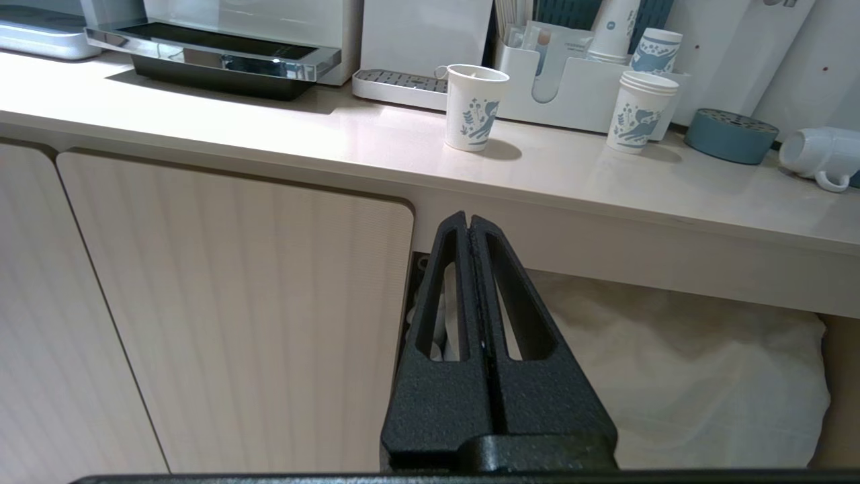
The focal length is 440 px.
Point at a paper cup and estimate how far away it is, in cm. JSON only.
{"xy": [476, 83], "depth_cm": 48.8}
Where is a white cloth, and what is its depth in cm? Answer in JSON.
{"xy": [703, 365], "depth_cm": 74.2}
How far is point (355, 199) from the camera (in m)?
0.48
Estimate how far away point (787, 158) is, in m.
0.65
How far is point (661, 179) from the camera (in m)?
0.56
